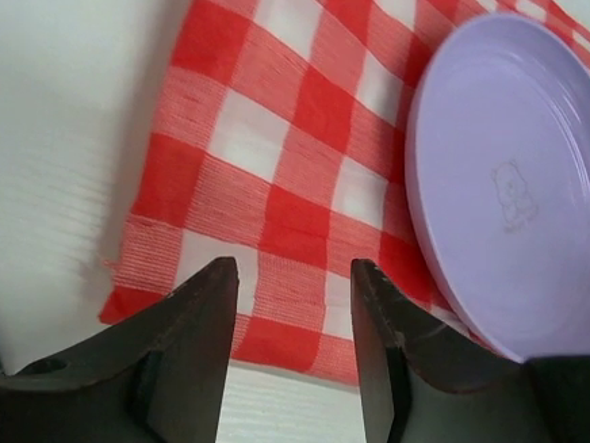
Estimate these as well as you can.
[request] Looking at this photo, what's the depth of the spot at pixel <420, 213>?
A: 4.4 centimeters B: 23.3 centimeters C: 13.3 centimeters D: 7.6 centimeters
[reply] B: 23.3 centimeters
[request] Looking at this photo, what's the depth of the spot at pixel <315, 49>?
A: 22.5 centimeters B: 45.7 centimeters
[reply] A: 22.5 centimeters
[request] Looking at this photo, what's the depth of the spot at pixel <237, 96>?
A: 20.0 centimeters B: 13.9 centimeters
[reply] A: 20.0 centimeters
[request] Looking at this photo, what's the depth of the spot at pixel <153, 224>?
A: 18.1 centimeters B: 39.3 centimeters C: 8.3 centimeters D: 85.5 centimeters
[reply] A: 18.1 centimeters
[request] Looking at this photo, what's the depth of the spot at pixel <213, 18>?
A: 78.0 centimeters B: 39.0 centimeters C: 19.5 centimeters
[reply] C: 19.5 centimeters
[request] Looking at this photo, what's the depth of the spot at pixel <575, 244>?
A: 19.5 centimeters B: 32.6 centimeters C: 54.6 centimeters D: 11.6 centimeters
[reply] B: 32.6 centimeters
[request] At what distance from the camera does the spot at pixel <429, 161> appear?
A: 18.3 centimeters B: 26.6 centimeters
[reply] B: 26.6 centimeters
